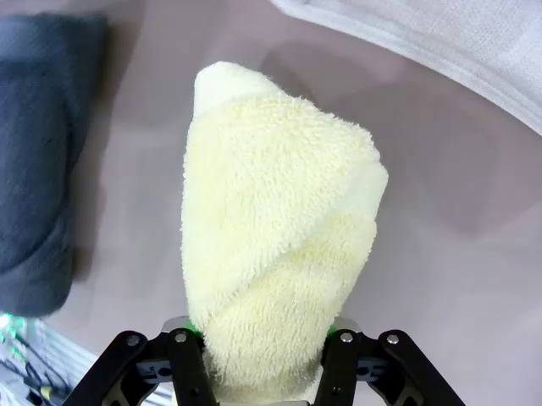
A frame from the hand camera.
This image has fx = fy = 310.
The spot at <338, 137> appears at a camera distance of nine centimetres.
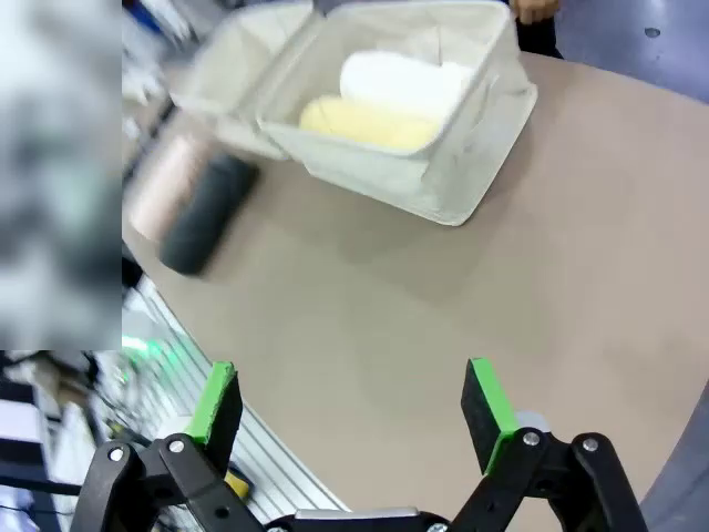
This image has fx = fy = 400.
The table at <532, 288> appears at a camera distance of thirty-six centimetres.
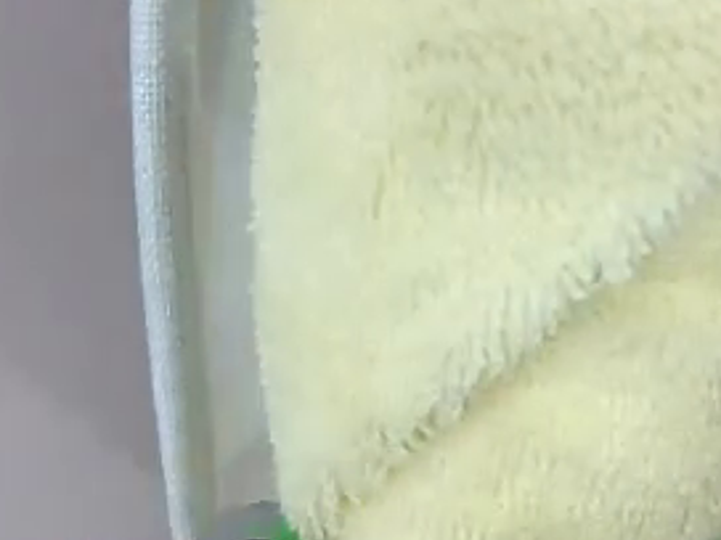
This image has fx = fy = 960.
The spot at <608, 512> appears at a camera distance of ten centimetres.
